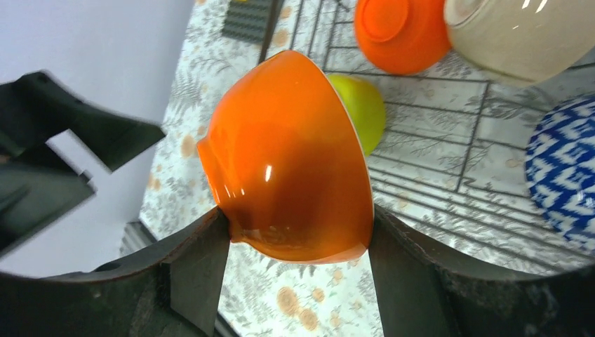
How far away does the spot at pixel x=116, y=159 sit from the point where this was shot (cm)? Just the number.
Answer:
26.6
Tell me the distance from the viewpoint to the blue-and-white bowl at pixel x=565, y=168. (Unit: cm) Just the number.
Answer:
18.3
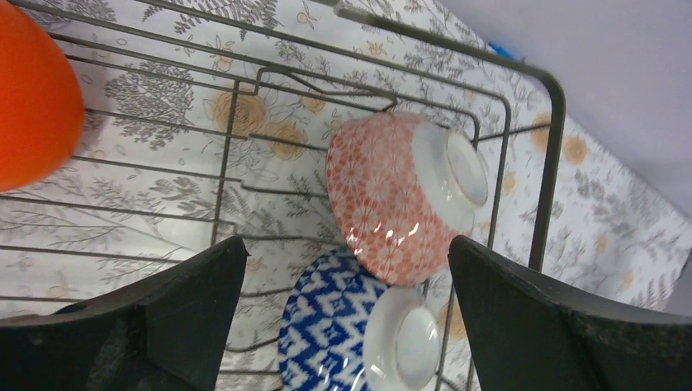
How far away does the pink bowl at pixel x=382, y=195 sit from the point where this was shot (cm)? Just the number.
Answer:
18.7
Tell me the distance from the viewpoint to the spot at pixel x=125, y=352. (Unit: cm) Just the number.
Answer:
7.0
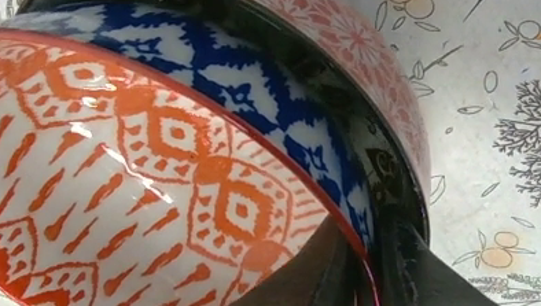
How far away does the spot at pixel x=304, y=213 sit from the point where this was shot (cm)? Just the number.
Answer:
18.6
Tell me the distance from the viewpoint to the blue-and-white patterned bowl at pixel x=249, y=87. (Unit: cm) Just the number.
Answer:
11.0
